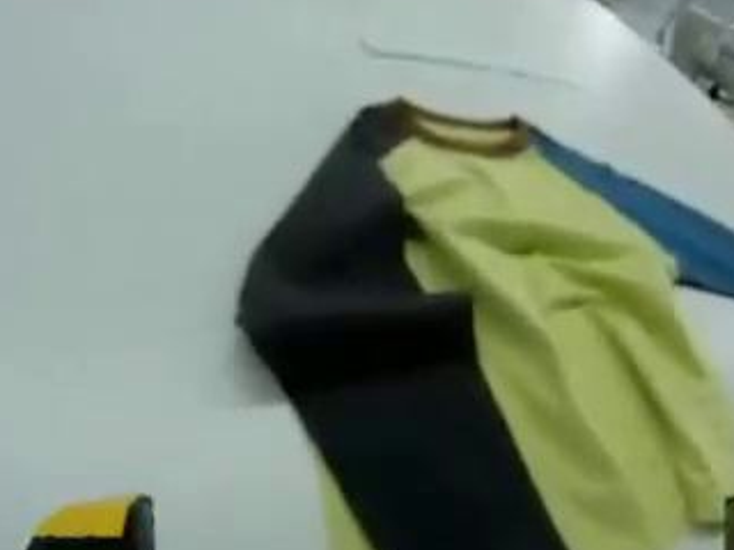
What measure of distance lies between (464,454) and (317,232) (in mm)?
150

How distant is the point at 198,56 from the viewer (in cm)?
45.3

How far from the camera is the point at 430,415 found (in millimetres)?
243

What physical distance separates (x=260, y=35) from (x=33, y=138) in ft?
0.921

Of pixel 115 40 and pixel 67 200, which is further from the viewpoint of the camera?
pixel 115 40

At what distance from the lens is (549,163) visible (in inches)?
16.54

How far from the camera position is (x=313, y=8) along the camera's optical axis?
0.584m

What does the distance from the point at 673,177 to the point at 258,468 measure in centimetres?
53.1

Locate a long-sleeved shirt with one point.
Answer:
[487,356]

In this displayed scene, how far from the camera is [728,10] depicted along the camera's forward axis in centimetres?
276.8

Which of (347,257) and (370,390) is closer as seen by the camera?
(370,390)

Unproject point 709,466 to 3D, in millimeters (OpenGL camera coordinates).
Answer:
(212, -121, -233)

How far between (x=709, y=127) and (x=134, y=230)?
84.2 centimetres

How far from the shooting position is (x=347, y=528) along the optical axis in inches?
7.87

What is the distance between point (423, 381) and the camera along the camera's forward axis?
0.255 metres

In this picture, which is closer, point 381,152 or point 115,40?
point 381,152

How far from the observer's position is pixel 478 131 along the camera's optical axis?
0.429 m

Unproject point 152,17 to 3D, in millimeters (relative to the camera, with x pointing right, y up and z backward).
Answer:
(-281, 323, -511)
